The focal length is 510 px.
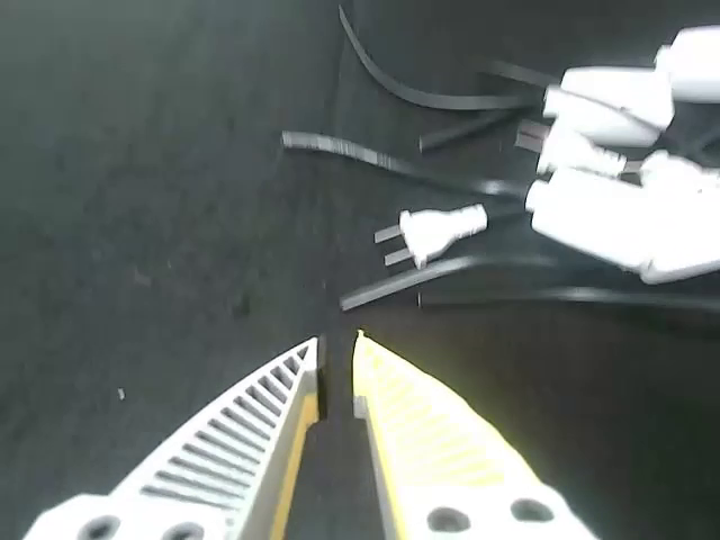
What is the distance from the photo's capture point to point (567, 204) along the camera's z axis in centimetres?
19.2

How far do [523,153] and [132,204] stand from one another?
0.607 feet

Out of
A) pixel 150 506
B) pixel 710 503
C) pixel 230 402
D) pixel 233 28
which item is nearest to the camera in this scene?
pixel 150 506

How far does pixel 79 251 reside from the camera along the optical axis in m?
0.24

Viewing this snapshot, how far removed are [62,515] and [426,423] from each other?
59mm

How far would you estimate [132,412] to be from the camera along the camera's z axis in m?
0.22

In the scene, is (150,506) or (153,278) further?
(153,278)

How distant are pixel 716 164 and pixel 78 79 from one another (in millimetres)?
306

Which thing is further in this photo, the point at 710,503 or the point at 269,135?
the point at 269,135

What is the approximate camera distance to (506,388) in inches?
8.27

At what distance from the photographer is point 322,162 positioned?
243 mm

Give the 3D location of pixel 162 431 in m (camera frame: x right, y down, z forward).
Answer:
(-0.077, 0.070, 0.214)

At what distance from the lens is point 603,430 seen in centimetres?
20.4

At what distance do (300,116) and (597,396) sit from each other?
0.598 ft

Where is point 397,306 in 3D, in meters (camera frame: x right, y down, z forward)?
(0.022, 0.018, 0.222)

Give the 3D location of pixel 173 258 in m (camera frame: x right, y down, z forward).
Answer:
(-0.079, -0.003, 0.234)

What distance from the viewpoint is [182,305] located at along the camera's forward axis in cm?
22.7

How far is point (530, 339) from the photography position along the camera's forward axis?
21.5 centimetres

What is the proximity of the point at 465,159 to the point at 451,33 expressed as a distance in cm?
7.1

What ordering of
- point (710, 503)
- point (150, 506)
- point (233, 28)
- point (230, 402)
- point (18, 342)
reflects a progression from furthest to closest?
point (233, 28)
point (18, 342)
point (710, 503)
point (230, 402)
point (150, 506)

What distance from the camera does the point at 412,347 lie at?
217 mm

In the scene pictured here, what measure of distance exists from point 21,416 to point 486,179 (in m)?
0.23

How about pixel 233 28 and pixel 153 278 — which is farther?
pixel 233 28
